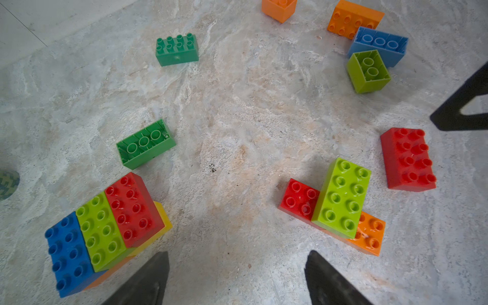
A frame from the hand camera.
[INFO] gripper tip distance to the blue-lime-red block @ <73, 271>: 0.158 meters
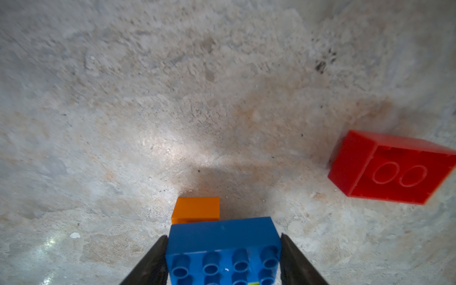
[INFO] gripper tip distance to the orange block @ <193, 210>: 0.027 meters
